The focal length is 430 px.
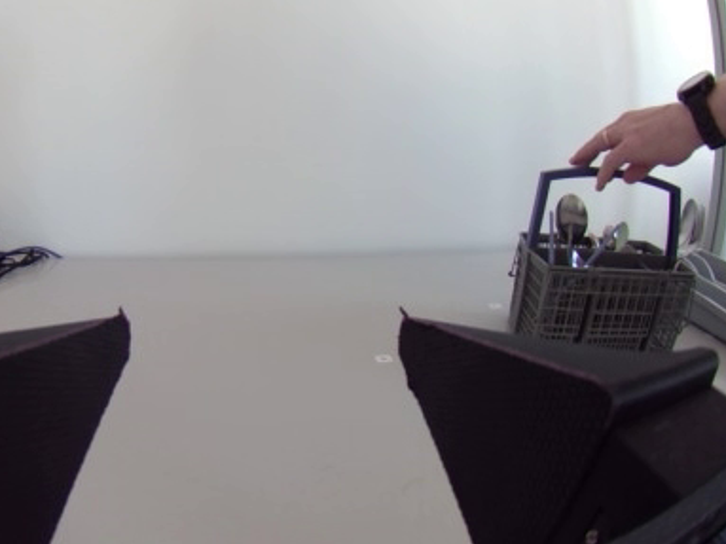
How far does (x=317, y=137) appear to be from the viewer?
0.752 meters

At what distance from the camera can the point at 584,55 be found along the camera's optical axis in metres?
0.836

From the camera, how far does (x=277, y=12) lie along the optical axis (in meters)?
0.654

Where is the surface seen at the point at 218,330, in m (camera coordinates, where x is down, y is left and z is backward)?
(0.075, 0.173, -0.503)

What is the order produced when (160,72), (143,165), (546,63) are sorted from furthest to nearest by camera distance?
1. (546,63)
2. (143,165)
3. (160,72)

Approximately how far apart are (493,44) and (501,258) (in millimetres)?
434

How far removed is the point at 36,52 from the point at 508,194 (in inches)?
39.75

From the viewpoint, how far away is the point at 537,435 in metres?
0.065

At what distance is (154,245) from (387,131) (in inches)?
19.48

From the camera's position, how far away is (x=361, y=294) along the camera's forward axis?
0.644 metres

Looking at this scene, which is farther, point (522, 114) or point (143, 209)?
point (522, 114)

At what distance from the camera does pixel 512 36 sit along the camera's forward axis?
77.8 centimetres

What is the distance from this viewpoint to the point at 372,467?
0.315 metres

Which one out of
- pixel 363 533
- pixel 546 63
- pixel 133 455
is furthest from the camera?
pixel 546 63

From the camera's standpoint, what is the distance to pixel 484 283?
71.4 centimetres

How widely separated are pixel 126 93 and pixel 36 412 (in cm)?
76.2

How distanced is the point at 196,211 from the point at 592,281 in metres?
0.654

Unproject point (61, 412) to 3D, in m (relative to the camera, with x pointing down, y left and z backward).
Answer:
(0.030, 0.056, -0.065)

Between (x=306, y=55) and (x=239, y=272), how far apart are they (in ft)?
1.325

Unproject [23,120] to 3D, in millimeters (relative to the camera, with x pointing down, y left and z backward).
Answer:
(-278, 633, -589)

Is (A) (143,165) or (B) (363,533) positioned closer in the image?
(B) (363,533)

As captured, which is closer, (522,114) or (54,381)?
(54,381)

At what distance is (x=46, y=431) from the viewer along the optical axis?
0.195 feet
